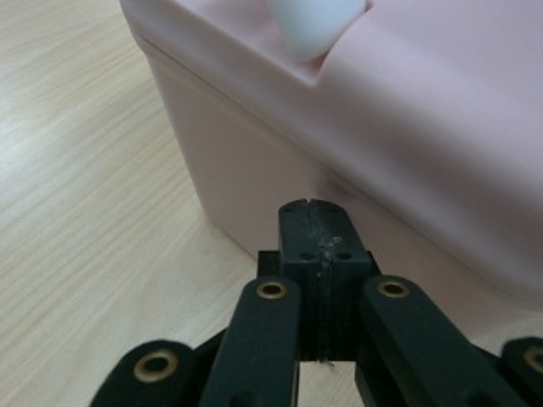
Query: What depth would a depth sensor at the camera report for the spot at x=306, y=377 in centimetres? Round it. Write numbers in words.
Result: eighteen centimetres
Query: i need the depth for the spot at x=284, y=160
Answer in centimetres. Round it. Write numbers in words.
Result: eleven centimetres
Query: Which is farther out, the spot at x=207, y=148 or the spot at x=389, y=107?
Result: the spot at x=207, y=148
Query: Compute the depth of the spot at x=499, y=316 in camera coordinates. Answer in centimetres. Round it. Write numbers in words.
Result: nine centimetres
